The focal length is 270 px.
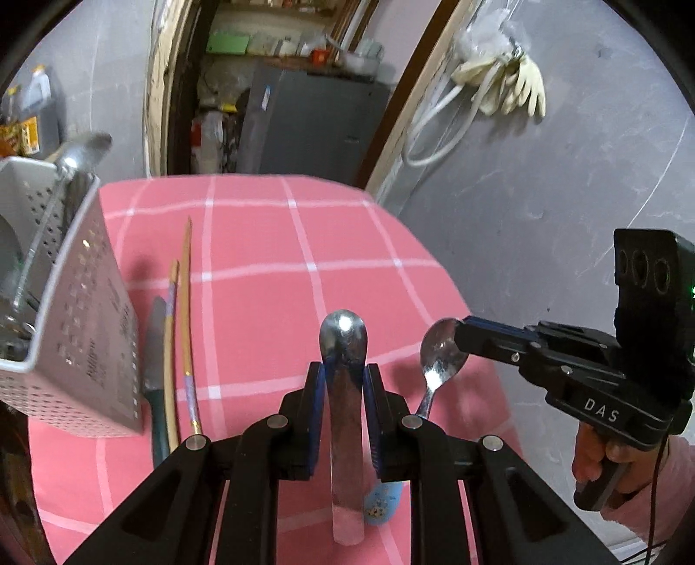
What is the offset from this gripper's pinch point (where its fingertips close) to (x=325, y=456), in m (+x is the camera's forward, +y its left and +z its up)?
(0.035, 0.012, -0.074)

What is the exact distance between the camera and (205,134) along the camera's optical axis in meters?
1.113

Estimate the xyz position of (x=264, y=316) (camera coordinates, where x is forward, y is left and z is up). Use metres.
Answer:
(0.220, 0.066, -0.012)

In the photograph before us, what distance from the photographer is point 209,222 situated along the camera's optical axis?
9.90 inches

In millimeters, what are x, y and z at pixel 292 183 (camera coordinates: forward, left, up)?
(348, 71, 167)

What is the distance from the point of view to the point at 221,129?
3.769ft

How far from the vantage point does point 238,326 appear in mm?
208

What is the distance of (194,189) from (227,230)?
0.101 metres

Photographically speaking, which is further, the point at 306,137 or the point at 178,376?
the point at 306,137

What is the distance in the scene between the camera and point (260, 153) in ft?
3.058

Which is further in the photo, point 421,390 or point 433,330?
point 421,390

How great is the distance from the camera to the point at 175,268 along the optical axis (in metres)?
0.210

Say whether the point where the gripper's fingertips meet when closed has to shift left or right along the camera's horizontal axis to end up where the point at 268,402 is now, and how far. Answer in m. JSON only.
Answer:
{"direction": "left", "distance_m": 0.055}

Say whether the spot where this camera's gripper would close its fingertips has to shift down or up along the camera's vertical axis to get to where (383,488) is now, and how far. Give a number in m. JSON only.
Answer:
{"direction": "down", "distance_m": 0.095}

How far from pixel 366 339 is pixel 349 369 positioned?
16mm

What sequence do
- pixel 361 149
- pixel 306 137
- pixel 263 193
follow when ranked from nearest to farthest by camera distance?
pixel 263 193, pixel 306 137, pixel 361 149

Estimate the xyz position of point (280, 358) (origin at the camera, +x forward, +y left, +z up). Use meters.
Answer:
(0.206, 0.050, -0.045)

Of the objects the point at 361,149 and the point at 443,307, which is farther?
the point at 361,149

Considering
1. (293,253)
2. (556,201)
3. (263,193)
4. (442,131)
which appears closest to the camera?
(293,253)

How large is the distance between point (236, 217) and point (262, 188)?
0.249ft

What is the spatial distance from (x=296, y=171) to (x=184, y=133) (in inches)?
27.90

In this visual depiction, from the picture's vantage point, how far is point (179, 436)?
143 mm

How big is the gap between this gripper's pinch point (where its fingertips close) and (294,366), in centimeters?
8.6

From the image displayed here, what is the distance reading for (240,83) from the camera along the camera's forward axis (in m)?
1.182

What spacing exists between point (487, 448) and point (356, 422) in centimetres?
6.2

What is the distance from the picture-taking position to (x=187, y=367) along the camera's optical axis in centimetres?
17.1
